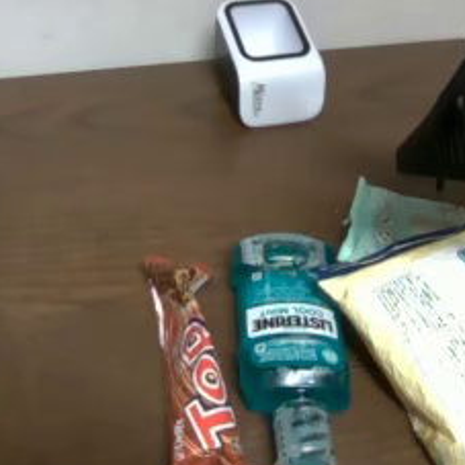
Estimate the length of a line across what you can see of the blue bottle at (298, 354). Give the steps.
Actual span ≈ 6.5 cm
Endpoints: (238, 360), (344, 350)
Span in the image = √((344 − 238)² + (360 − 350)²) = 106 px
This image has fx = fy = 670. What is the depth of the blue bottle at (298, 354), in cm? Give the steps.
Distance from the camera = focal length × actual span ÷ span in the image = 670 × 6.5 ÷ 106 = 41.1 cm
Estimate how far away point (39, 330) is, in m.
0.463
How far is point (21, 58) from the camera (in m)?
0.723
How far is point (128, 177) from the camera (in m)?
0.597
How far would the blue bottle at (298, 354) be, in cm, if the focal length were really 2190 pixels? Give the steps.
Distance from the camera = focal length × actual span ÷ span in the image = 2190 × 6.5 ÷ 106 = 134.3 cm
